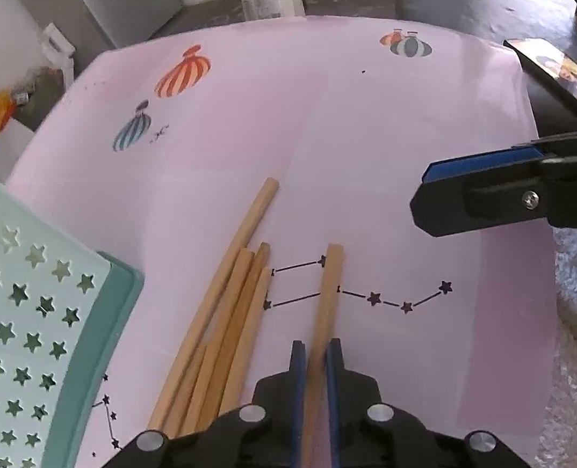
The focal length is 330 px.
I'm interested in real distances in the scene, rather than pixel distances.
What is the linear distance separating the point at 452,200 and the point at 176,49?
357mm

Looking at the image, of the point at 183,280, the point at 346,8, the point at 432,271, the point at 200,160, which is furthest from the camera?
the point at 346,8

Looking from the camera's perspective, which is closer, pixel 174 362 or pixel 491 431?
pixel 491 431

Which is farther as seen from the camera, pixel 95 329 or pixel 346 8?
pixel 346 8

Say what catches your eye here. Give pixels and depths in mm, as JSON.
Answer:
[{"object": "pink table", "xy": [369, 106], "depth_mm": 190}, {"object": "single wooden chopstick", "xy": [324, 315], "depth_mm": 133}]

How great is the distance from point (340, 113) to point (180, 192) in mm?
110

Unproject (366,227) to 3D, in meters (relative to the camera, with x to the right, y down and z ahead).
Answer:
(0.036, -0.003, 0.151)

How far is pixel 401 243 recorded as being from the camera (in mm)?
142

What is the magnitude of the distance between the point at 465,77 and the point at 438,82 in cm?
2.3

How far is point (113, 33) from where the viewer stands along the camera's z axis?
1.403 meters

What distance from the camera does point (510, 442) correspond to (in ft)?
0.288

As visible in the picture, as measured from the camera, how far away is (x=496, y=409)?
0.096 m

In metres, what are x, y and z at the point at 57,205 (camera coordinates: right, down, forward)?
(-0.212, -0.032, 0.247)

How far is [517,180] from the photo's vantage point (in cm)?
8.3

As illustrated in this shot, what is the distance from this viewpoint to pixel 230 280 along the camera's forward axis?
0.154 meters

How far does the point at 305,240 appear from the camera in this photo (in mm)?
157

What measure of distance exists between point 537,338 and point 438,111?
139 mm

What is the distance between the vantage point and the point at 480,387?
0.338 feet
